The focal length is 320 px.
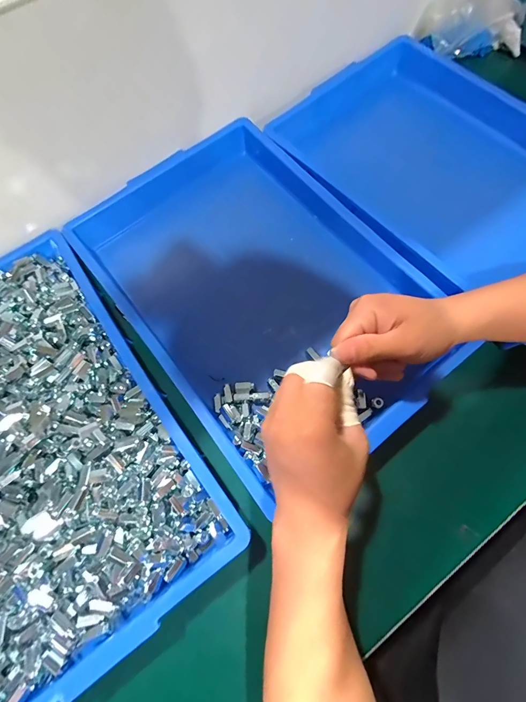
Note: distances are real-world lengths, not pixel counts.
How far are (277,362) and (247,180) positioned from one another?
0.279 metres

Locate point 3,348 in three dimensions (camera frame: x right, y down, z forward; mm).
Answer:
(-276, -3, 342)

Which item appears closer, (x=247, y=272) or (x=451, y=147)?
(x=247, y=272)

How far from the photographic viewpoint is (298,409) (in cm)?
22.8

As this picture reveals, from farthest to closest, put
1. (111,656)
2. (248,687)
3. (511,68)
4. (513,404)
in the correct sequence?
1. (511,68)
2. (513,404)
3. (248,687)
4. (111,656)

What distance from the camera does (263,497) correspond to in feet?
0.965

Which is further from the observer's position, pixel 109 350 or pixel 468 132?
pixel 468 132

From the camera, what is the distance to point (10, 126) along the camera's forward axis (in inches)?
12.27

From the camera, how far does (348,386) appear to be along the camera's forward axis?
26.8cm

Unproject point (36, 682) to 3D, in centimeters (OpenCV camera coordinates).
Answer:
(-18.8, 27.6, 26.8)

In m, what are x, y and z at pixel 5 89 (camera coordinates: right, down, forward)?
(-0.237, -0.240, 0.296)

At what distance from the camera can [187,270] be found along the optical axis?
0.431 meters

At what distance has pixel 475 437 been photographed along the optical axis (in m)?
0.355

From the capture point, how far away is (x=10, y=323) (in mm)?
355

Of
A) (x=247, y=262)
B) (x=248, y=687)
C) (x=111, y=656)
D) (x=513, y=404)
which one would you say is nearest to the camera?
(x=111, y=656)

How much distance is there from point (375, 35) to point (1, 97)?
83.0cm

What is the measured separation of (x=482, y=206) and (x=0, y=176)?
702 mm

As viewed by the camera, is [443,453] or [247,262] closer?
[443,453]

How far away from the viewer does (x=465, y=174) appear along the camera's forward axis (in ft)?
1.799

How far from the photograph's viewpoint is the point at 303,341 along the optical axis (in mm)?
383

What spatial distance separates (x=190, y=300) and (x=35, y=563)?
305mm

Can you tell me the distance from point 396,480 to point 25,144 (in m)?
0.526

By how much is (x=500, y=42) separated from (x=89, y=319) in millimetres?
754
